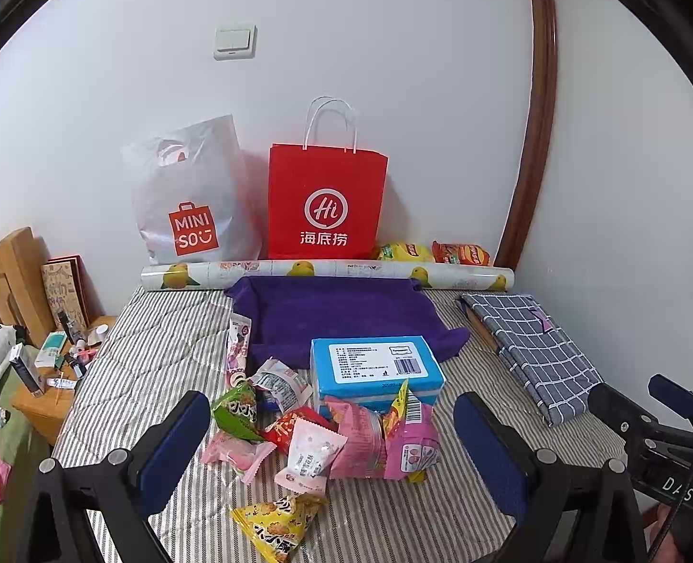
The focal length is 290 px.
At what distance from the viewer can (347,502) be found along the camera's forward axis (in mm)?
234

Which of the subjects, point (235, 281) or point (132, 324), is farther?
point (235, 281)

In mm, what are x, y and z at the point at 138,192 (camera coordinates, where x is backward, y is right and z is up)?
(-438, -389, 181)

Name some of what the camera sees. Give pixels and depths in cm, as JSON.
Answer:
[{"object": "purple cloth tray", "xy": [337, 313], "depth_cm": 52.2}, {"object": "red paper bag", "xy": [325, 202], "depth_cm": 56.2}, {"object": "pink bag", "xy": [379, 439], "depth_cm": 26.5}, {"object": "rolled lemon-print sheet", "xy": [328, 271], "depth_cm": 57.2}, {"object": "yellow triangular packet", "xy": [276, 527], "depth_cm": 17.0}, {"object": "pale pink sachet", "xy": [311, 456], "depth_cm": 24.3}]

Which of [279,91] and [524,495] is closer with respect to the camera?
[524,495]

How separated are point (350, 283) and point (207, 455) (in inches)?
16.21

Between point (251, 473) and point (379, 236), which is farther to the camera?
point (379, 236)

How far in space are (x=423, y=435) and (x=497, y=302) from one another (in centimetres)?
43.0

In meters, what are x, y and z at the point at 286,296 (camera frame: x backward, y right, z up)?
(-0.542, -0.111, -0.027)

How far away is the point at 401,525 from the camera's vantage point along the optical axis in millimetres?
213

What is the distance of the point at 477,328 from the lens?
1.758 ft

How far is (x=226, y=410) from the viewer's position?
0.815 feet

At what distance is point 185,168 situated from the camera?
42.9cm

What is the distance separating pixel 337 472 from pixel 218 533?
13.6 cm

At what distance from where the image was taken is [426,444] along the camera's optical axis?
25.0 cm

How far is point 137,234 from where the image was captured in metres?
0.604

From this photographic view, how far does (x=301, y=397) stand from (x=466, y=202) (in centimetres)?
67.9

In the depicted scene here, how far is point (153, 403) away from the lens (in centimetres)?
29.4
